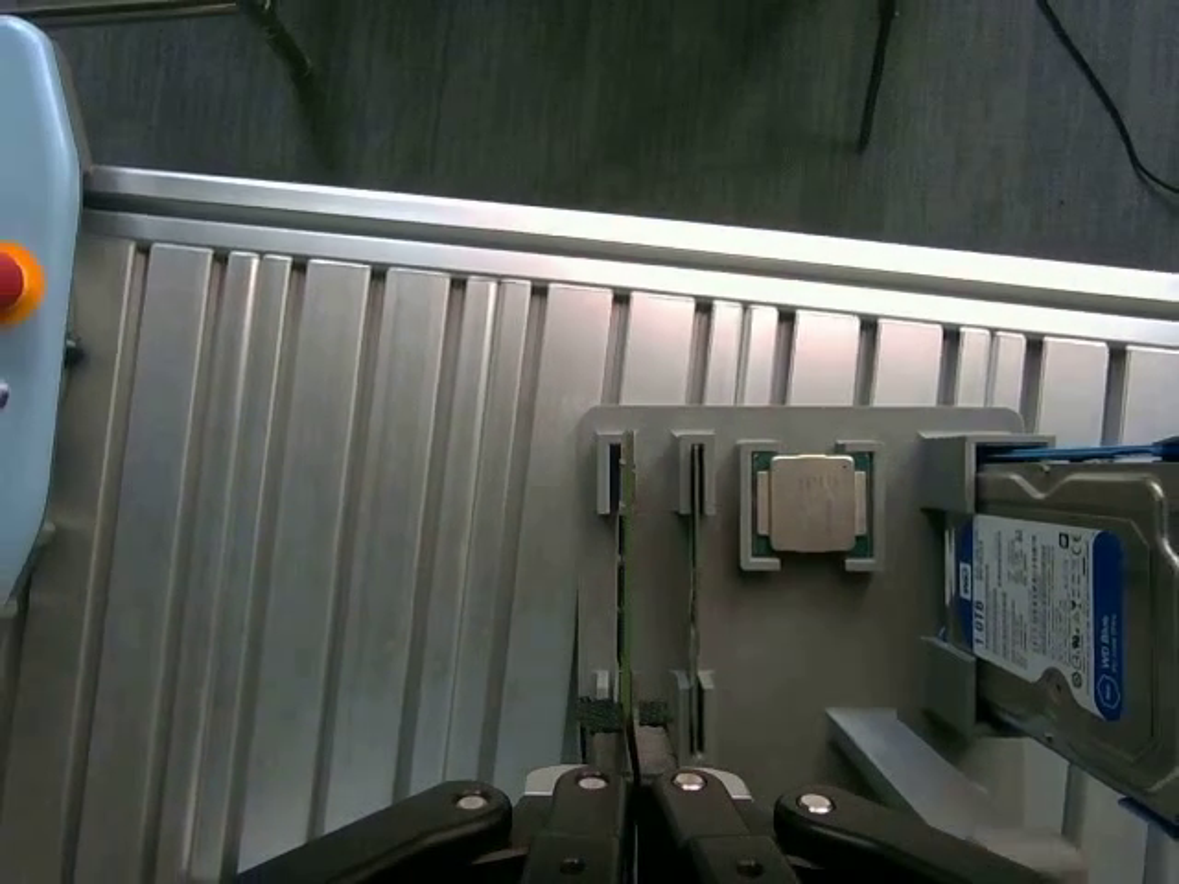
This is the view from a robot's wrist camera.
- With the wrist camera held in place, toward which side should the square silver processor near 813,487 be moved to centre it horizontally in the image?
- Left
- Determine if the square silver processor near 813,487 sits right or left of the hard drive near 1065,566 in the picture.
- Left
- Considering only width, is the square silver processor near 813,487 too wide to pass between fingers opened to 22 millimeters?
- Yes
